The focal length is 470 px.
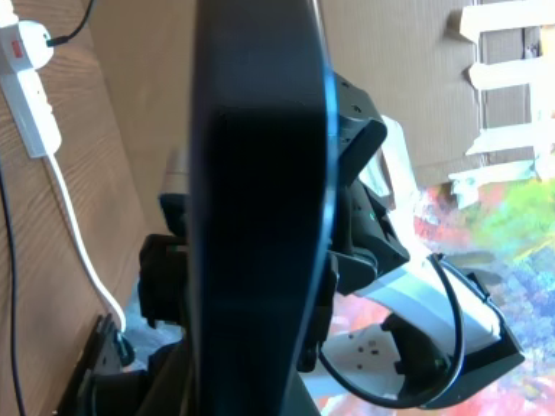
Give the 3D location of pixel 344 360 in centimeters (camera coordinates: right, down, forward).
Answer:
(6.7, 15.6, 49.8)

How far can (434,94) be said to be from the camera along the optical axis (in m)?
1.002

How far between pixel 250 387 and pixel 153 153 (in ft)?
3.149

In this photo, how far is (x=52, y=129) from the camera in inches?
21.28

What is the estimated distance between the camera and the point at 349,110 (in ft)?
0.890

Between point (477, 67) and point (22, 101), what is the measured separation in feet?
2.828

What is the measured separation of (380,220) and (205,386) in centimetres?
30.7

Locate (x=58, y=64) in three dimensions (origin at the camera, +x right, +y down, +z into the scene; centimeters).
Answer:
(-33.2, -21.9, 67.0)

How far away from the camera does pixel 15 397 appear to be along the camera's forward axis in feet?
1.320

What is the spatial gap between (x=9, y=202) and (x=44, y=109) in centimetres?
13.4

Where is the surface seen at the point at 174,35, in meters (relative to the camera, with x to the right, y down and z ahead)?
(-0.203, -0.339, 0.895)

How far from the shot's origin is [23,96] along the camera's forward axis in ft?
1.603

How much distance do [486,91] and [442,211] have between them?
270 millimetres

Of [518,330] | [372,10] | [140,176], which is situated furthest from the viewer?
[518,330]

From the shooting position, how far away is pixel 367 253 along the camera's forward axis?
0.332 m

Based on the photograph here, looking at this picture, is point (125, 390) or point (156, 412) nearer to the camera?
point (156, 412)

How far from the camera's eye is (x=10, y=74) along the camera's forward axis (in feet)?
1.557

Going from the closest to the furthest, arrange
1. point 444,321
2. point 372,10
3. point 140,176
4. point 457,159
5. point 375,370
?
point 444,321 < point 375,370 < point 372,10 < point 140,176 < point 457,159

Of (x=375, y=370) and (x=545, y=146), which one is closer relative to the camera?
(x=375, y=370)

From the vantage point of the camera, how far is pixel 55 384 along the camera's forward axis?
0.481m

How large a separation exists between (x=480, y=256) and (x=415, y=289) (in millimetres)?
845

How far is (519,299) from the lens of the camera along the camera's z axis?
4.038ft

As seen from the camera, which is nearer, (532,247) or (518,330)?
(532,247)
